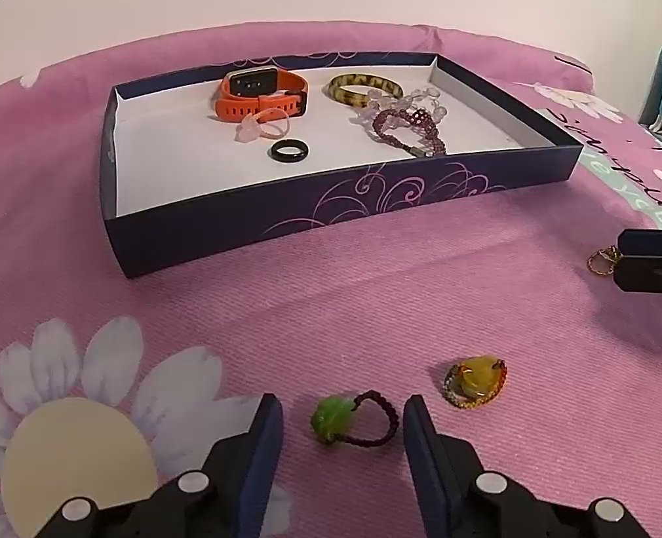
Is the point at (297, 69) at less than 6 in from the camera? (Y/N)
N
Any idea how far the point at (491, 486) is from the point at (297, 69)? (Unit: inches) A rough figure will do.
13 in
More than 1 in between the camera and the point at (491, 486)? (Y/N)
Y
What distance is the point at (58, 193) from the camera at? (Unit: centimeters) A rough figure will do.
21 cm
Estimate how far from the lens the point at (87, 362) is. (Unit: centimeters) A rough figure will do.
13 cm
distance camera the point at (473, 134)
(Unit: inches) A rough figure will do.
11 in
